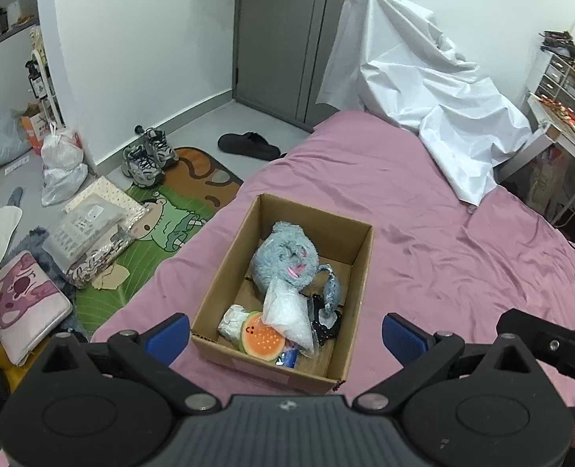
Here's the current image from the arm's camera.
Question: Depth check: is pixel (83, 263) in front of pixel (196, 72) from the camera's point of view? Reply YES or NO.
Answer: YES.

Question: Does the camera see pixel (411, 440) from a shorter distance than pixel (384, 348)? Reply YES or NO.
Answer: YES.

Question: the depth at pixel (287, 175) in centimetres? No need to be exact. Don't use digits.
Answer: Fifty-two centimetres.

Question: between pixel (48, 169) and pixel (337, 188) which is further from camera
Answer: Pixel (48, 169).

